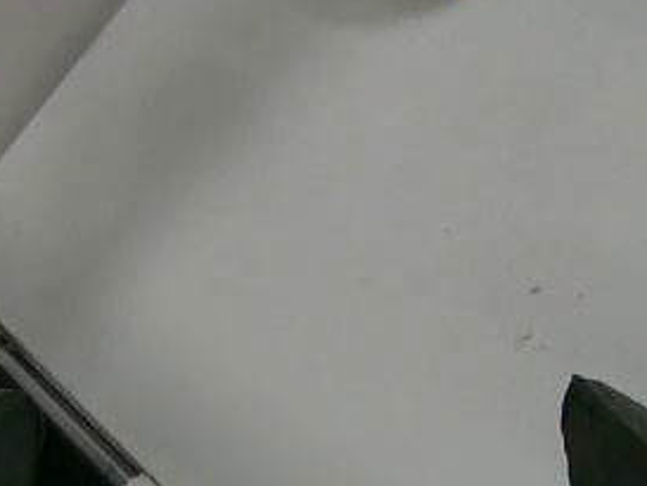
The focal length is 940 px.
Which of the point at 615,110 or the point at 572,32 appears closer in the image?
the point at 615,110

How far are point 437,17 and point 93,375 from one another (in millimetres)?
331

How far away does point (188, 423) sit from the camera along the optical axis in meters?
0.56

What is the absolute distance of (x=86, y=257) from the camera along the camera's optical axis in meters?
0.69

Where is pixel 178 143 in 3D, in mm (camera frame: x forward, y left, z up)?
(707, 108, 74)

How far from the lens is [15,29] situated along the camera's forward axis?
83.2 centimetres

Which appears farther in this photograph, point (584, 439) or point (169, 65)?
point (169, 65)

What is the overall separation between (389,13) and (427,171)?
0.15 metres

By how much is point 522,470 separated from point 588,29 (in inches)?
10.58

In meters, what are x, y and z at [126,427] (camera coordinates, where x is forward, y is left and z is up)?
(0.585, 0.123, -0.116)

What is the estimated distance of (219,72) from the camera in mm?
726

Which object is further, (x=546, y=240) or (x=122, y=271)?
(x=122, y=271)

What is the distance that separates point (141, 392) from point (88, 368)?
2.28 inches

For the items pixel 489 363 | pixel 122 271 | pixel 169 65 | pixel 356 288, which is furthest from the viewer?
pixel 169 65

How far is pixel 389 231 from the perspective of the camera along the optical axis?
1.822 ft

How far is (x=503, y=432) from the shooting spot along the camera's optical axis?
1.482ft

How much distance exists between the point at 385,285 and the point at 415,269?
20 millimetres

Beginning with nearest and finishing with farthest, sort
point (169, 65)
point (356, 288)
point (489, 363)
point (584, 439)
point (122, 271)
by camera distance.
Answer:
point (584, 439)
point (489, 363)
point (356, 288)
point (122, 271)
point (169, 65)

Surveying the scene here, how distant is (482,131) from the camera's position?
0.56 meters

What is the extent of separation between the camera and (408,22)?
0.64m

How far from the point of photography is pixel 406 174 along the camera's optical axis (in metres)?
0.57

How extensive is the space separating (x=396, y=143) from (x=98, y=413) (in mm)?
258

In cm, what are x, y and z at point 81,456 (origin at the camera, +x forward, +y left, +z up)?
(58.8, 15.3, -13.5)
